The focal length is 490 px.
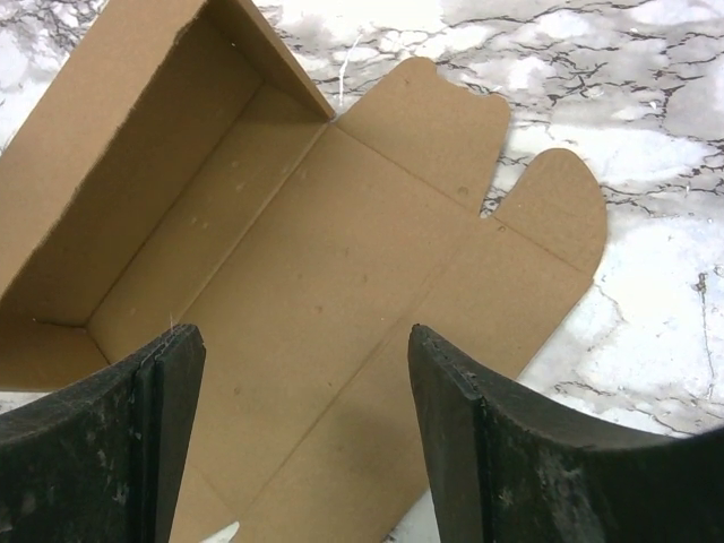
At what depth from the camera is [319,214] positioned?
9.30 inches

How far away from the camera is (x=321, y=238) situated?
23.3cm

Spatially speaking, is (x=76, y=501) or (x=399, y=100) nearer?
(x=76, y=501)

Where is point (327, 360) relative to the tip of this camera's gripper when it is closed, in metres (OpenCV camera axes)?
(0.002, 0.020, 0.071)

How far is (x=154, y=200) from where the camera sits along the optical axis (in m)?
0.249

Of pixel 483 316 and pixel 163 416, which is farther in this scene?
pixel 483 316

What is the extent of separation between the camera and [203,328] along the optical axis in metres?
0.241

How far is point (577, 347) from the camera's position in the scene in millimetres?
193

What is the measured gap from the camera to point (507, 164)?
217 mm

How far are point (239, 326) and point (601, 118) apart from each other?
183 millimetres

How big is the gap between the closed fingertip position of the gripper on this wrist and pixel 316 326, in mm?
76

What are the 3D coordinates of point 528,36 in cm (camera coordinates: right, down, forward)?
(7.4, -10.5, 22.6)

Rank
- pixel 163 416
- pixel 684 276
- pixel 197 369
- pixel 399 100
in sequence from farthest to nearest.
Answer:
1. pixel 399 100
2. pixel 684 276
3. pixel 197 369
4. pixel 163 416

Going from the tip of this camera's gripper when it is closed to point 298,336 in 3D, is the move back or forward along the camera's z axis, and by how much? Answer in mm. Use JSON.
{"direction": "forward", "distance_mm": 77}

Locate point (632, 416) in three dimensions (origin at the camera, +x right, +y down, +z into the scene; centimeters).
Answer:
(9.7, 5.2, 18.3)

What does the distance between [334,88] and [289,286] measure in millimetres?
104

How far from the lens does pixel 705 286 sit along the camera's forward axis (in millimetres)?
186

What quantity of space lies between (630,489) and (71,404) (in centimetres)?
8.3

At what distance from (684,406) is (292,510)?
0.156 metres

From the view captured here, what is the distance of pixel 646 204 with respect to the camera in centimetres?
19.7

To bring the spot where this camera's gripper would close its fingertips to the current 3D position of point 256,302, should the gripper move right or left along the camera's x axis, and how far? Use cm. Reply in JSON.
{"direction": "left", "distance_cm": 3.4}

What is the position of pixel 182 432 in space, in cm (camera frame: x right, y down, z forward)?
(-4.7, 4.2, 12.4)

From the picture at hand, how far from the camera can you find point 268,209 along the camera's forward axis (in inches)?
9.64

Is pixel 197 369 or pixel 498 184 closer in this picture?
pixel 197 369

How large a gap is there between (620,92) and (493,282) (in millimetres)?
94

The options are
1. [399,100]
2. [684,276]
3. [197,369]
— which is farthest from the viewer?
[399,100]

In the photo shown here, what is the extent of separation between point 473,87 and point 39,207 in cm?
18.8
